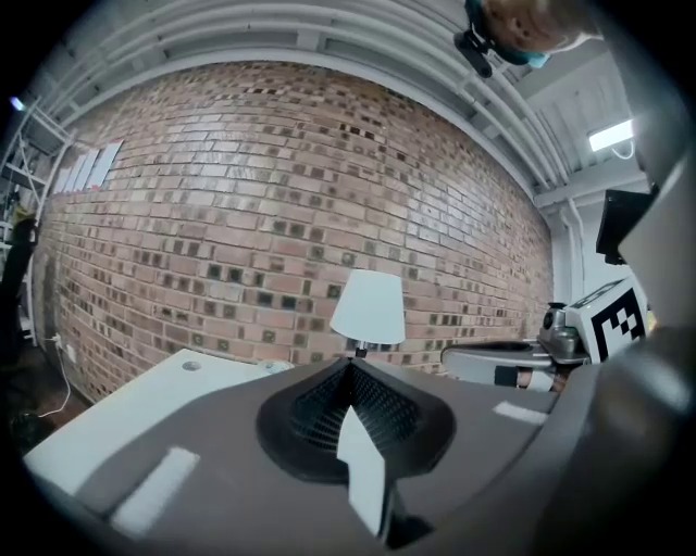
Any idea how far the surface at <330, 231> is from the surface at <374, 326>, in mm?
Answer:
349 millimetres.
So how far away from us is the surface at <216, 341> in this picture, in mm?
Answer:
436 millimetres.
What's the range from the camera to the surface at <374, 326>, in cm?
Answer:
36.3 centimetres.
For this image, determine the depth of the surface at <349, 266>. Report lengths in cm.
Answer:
56.3 centimetres.
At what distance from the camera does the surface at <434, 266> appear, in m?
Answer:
0.663 metres.
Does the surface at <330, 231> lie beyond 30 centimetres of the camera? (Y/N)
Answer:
Y.
